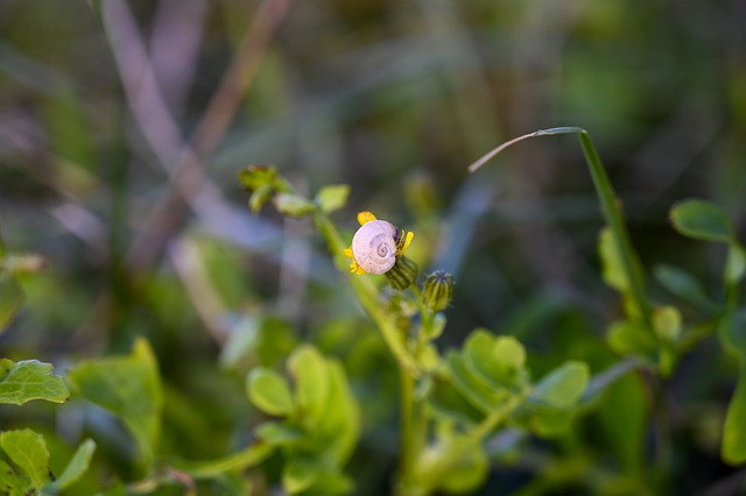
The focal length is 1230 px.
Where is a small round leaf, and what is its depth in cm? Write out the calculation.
Pixel: (269, 391)
Endpoints: (251, 372), (289, 412)
Size in the image = √((289 − 251)² + (412 − 372)²) = 55 px
True size ≈ 1.1 cm
Depth = focal length × true size ÷ size in the image = 1230 × 1.1 ÷ 55 = 24.6 cm
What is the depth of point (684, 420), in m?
0.293
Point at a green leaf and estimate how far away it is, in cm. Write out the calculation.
Pixel: (126, 392)
Endpoints: (103, 359), (157, 441)
Size in the image = √((157 − 103)² + (441 − 359)²) = 98 px
True size ≈ 1.9 cm
Depth = focal length × true size ÷ size in the image = 1230 × 1.9 ÷ 98 = 23.8 cm
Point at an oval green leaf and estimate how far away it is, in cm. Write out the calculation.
Pixel: (702, 221)
Endpoints: (671, 210), (732, 233)
Size in the image = √((732 − 671)² + (233 − 210)²) = 65 px
True size ≈ 1.2 cm
Depth = focal length × true size ÷ size in the image = 1230 × 1.2 ÷ 65 = 22.7 cm
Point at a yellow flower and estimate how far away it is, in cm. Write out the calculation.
Pixel: (384, 256)
Endpoints: (350, 269), (403, 229)
Size in the image = √((403 − 350)² + (269 − 229)²) = 66 px
True size ≈ 1.1 cm
Depth = focal length × true size ÷ size in the image = 1230 × 1.1 ÷ 66 = 20.5 cm
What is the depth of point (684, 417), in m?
0.293
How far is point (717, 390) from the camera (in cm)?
30.1
